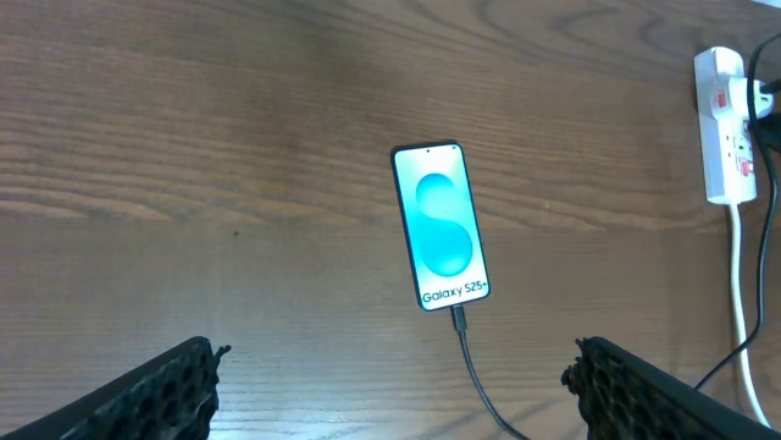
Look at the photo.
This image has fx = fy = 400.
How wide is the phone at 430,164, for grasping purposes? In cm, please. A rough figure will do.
I'd put it at 8 cm.
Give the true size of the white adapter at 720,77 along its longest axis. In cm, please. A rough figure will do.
Looks like 21 cm.
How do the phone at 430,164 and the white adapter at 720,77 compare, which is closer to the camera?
The phone is nearer.
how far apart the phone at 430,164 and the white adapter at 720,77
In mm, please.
418 mm
